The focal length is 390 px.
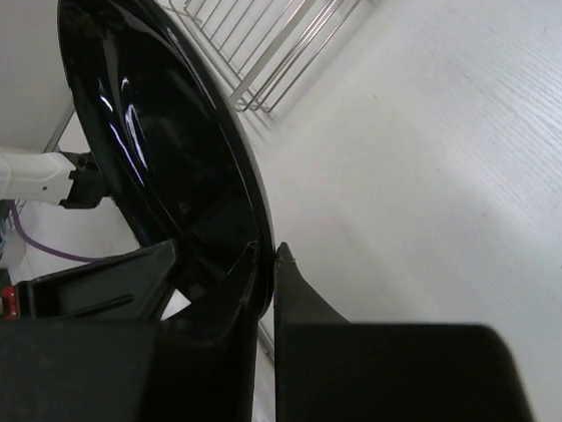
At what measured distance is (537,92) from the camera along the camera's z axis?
0.36 m

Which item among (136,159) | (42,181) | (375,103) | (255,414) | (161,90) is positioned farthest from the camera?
(42,181)

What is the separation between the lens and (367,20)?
1.544 feet

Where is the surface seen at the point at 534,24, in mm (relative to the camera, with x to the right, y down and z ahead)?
(243, -179, 365)

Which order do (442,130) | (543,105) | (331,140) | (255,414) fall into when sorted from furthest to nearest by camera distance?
(331,140)
(442,130)
(543,105)
(255,414)

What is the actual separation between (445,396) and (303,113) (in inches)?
19.97

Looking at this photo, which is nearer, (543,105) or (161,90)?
(161,90)

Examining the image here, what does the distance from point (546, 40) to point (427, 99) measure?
0.12 metres

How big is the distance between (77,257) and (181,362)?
0.89m

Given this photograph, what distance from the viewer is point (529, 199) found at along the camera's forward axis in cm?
35.9

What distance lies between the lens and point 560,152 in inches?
13.65

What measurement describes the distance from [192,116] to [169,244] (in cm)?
7.5

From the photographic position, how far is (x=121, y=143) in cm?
21.3

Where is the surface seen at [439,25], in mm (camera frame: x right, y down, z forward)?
(173, -202, 419)

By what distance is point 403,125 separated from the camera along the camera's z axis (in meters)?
0.44

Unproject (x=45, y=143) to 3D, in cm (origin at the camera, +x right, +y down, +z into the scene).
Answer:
(-56.0, -16.0, 93.3)

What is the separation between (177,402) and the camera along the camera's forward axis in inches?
1.60

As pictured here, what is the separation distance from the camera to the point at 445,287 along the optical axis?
0.40 meters

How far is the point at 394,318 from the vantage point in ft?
1.40

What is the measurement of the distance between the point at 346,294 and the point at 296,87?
27.7 centimetres

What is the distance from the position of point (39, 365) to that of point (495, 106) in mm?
435
